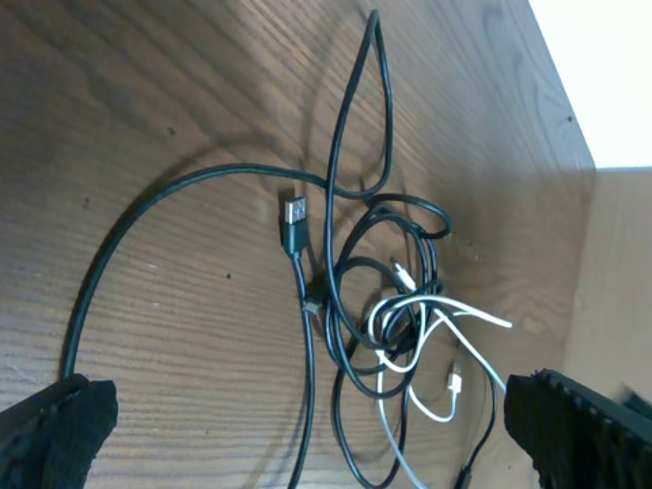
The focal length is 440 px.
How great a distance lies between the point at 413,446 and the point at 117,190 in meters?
0.343

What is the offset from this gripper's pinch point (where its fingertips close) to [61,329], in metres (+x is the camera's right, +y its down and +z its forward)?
(-0.099, -0.001, 0.073)

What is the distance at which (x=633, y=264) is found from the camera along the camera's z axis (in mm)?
774

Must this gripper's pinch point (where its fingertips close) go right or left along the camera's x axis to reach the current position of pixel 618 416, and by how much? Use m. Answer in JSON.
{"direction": "right", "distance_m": 0.051}

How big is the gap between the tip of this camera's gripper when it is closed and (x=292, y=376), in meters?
0.182

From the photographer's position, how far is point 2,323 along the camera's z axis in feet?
0.502

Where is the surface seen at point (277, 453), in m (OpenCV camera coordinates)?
(-0.030, 0.127, 0.268)

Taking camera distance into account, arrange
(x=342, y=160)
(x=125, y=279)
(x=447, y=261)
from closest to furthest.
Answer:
1. (x=125, y=279)
2. (x=342, y=160)
3. (x=447, y=261)

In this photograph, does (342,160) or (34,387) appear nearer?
(34,387)

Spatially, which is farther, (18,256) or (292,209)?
(292,209)

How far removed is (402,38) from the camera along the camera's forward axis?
323mm

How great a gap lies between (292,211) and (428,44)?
7.98 inches

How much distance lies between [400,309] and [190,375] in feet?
0.560

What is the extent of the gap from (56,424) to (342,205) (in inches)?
8.90

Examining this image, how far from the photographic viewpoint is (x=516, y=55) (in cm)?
49.4

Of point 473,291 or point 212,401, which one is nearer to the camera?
point 212,401

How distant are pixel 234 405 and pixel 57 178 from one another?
0.145m

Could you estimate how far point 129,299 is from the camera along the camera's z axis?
188 mm

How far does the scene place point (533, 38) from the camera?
52.7cm

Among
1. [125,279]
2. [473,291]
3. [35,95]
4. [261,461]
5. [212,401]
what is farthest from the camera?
[473,291]

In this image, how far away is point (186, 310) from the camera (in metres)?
0.210

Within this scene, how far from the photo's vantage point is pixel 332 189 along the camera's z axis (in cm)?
26.3

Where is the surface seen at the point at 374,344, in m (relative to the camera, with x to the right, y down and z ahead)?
(0.034, 0.070, 0.311)

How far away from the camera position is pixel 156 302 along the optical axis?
0.198m

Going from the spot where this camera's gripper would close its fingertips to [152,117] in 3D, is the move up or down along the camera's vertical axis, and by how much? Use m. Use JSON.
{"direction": "up", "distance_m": 0.088}

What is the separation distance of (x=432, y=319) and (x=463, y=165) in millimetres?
150

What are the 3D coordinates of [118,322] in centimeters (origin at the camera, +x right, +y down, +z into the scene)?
(-8.9, 3.3, 18.5)
